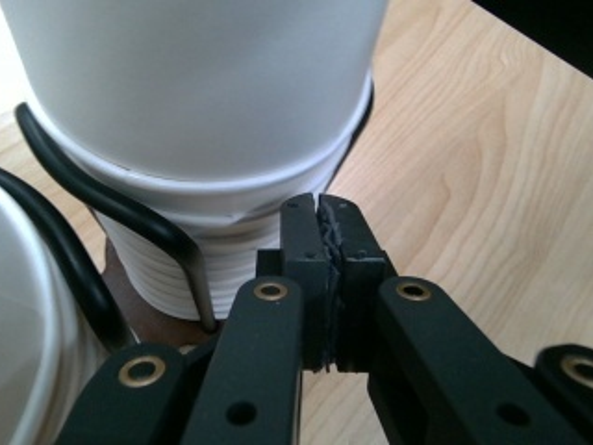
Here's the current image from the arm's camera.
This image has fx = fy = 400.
> Depth to the surface at (499, 141), please. Use centimetres. Round it. Say it as you would aloud.
thirty-one centimetres
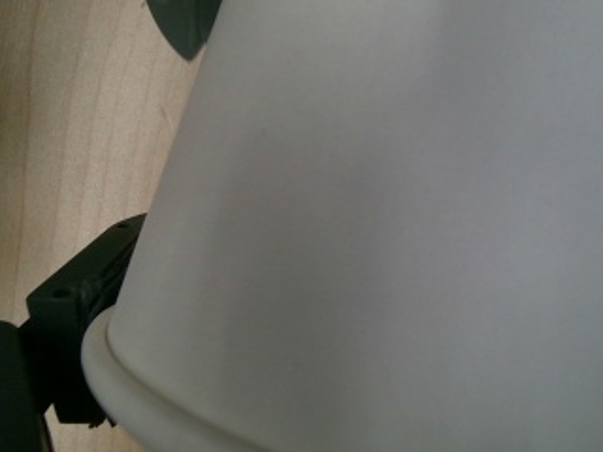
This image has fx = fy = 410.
> Depth to the surface at (57, 206), please. Use centimetres. Round it. Say it as you would aloud.
thirteen centimetres
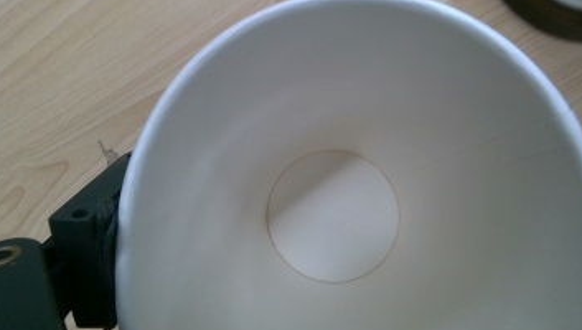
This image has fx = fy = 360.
> Depth to the surface at (107, 51), please. Use centimetres. Round it. Say it as you would aloud.
nineteen centimetres
